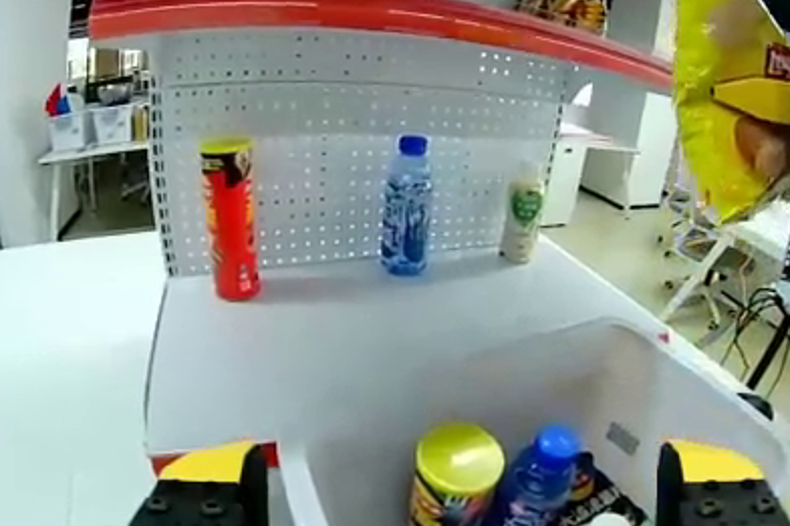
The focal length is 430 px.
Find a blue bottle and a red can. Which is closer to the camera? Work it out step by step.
Blue bottle: pixel (408, 208), depth ≈ 60.2 cm
Red can: pixel (228, 220), depth ≈ 47.0 cm
Compare the depths: 47.0 < 60.2
Closer to the camera: red can
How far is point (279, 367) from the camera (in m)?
0.423
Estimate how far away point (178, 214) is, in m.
0.532
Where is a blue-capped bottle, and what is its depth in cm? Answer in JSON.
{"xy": [535, 492], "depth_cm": 33.1}
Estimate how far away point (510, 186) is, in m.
0.709
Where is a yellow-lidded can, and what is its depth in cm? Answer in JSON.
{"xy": [454, 496], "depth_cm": 28.4}
